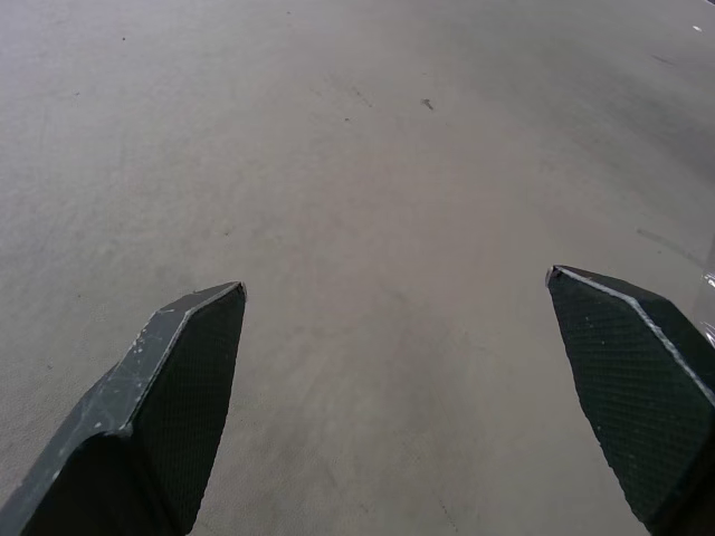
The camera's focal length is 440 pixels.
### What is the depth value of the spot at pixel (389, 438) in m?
The camera is 0.121 meters from the spot at pixel (389, 438).

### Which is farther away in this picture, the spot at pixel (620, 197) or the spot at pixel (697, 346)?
The spot at pixel (620, 197) lies farther out.

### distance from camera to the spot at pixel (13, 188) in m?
0.136 meters, roughly.

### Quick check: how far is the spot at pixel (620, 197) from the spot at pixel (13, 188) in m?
I'd say 0.257 meters.

